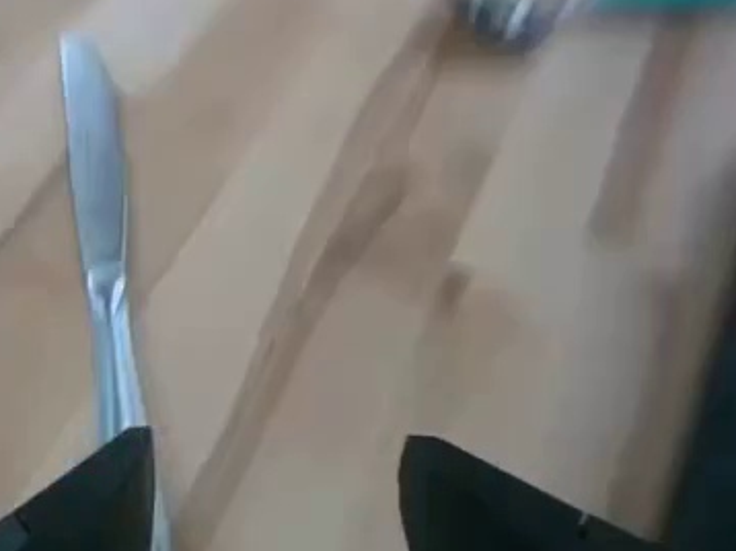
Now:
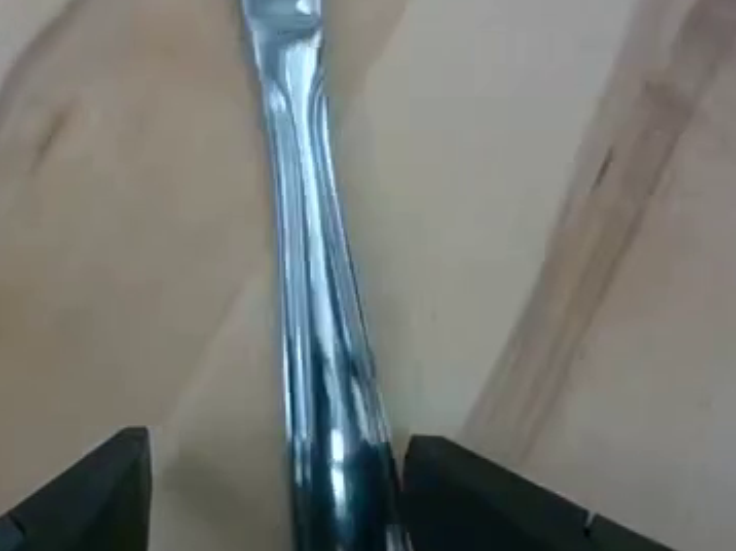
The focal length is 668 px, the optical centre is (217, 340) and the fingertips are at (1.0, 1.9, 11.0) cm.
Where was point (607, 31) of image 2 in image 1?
[274, 280]
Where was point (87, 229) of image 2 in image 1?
out of view
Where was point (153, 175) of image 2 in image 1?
[31, 344]
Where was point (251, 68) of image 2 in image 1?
[88, 291]
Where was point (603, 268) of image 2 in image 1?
[269, 399]
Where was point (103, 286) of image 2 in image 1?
out of view
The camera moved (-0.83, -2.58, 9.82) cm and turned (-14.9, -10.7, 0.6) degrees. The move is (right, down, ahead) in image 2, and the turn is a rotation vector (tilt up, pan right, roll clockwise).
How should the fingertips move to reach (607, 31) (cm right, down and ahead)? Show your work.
In image 1: (274, 280)
Lens distortion: small
Corrected for the turn = (274, 280) rotated by (14.9, 10.7, -0.6) degrees = (410, 89)
Shift in x = 410 - 607 = -197 px
Pixels from centre = 410 - 217 = 193 px
Depth = (focal length × move right - pixels from centre × move ahead) / shift = (668 × (-0.83) - 193 × 9.82) / (-197) = (-554.44 - 1895.26) / (-197) = -2449.7 / (-197) = 12.4 cm
Right of the camera = (x - centre x) × depth / focal length = (607 - 217) × 12.4 / 668 = 7.2 cm
Down from the camera = (y - centre y) × depth / focal length = (31 - 340) × 12.4 / 668 = -5.7 cm
From the fingertips = (right, down, depth) - fingertips = (7.2, -5.7, 12.4) - (1.0, 1.9, 11.0) = (6.2, -7.6, 1.4) cm
Would closing now pinch that exact spot? no
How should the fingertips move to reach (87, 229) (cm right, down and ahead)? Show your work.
In image 1: out of view, so can't triangulate
Depth by eye ≈ 11.9 cm
Right of the camera = (x - centre x) × depth / focal length = (87 - 217) × 11.9 / 668 = -2.3 cm
Down from the camera = (y - centre y) × depth / focal length = (229 - 340) × 11.9 / 668 = -2.0 cm
From the fingertips = (right, down, depth) - fingertips = (-2.3, -2.0, 11.9) - (1.0, 1.9, 11.0) = (-3.3, -3.9, 0.9) cm
Would closing now pinch that exact spot? no
